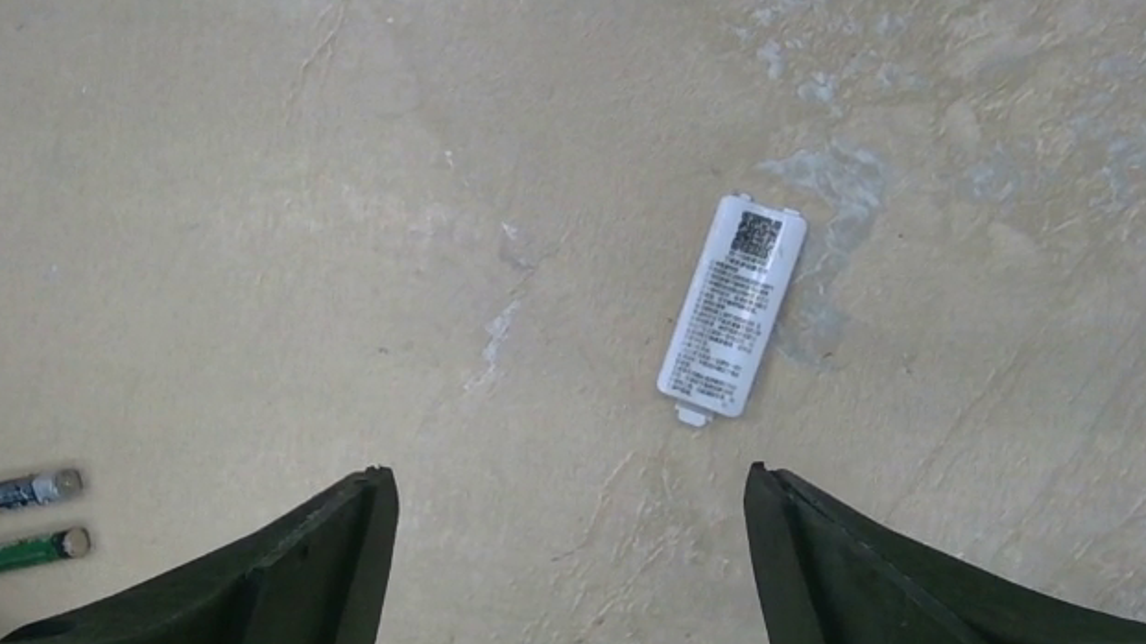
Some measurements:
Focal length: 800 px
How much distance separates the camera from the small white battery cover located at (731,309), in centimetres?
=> Roughly 21.3 cm from the viewpoint.
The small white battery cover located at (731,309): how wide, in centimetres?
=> It measures about 2.4 cm.
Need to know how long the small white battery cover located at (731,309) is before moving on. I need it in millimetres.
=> I make the small white battery cover located at (731,309) about 61 mm.
